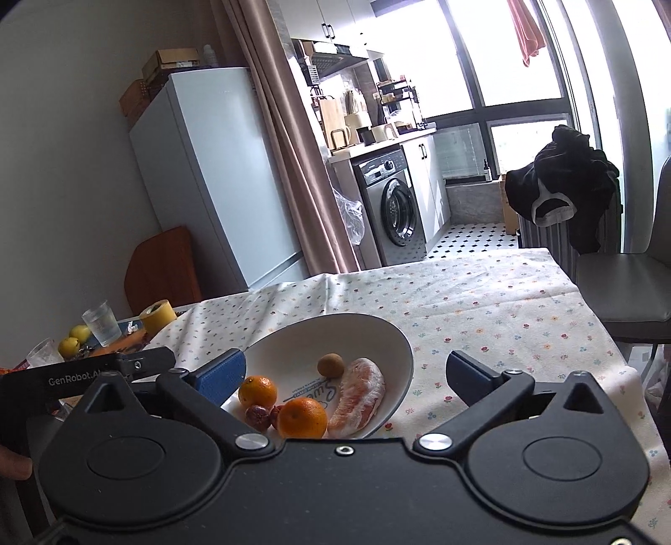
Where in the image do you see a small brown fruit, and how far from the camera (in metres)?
(330,365), 0.312 metres

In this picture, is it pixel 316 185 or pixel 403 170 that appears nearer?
pixel 316 185

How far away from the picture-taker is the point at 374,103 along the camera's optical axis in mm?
2592

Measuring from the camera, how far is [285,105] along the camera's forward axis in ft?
3.857

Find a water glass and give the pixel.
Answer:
(102, 323)

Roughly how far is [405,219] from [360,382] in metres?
1.881

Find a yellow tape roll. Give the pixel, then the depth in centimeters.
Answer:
[158,314], 57.6 centimeters

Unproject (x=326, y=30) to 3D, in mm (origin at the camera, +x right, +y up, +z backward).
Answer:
(-114, 1650, -1616)

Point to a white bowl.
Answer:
[336, 331]

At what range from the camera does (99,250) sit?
1089mm

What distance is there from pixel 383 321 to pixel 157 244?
4.015 feet

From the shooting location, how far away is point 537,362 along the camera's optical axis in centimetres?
24.7

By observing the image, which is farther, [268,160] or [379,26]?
[379,26]

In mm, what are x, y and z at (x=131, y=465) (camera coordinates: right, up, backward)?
(-40, -36, -41)

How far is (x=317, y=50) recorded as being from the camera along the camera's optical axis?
4.943 feet

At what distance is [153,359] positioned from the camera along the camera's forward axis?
18.0 centimetres

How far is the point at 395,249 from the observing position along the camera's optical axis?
1939 mm

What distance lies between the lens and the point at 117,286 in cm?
116.9

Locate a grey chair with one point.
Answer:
[629, 272]

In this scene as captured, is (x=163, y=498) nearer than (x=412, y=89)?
Yes

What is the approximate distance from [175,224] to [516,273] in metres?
1.296

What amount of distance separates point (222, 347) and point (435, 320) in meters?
0.320
